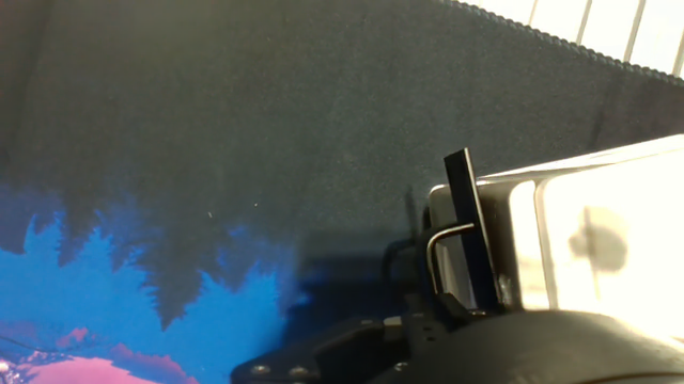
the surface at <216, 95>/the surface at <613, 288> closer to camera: The surface at <613, 288>.
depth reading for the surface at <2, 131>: 36.2 cm.
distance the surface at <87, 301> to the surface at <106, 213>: 6.8 cm.
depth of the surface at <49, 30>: 36.4 cm.
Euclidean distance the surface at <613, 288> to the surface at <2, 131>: 41.1 cm.
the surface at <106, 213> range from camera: 36.8 cm.
